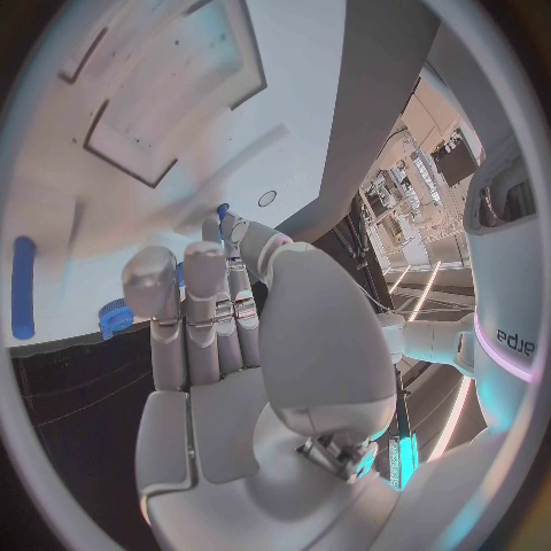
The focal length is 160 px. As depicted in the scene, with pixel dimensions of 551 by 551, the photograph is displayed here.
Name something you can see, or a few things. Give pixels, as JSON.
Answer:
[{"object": "board", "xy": [302, 91]}]

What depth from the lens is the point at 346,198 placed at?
35.6 cm

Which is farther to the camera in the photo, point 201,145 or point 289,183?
point 289,183

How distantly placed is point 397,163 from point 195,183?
2.846m

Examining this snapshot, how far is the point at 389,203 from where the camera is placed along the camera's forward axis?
8.300ft

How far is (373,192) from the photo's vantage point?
8.846 ft

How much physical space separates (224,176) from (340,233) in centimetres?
65.9

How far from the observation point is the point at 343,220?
690 millimetres

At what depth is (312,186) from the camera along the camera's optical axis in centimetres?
20.5

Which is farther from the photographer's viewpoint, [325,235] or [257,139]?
[325,235]

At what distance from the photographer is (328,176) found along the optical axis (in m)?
0.203

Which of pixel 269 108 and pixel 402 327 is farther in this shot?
pixel 402 327

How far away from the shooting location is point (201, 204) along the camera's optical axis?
0.113 metres

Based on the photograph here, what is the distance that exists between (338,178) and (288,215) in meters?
0.100

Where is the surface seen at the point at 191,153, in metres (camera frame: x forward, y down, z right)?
(0.071, -0.056, -0.045)

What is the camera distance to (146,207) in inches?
3.20

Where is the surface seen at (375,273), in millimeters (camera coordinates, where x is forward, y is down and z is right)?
(1227, -7, 969)

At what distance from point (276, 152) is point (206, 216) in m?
0.075
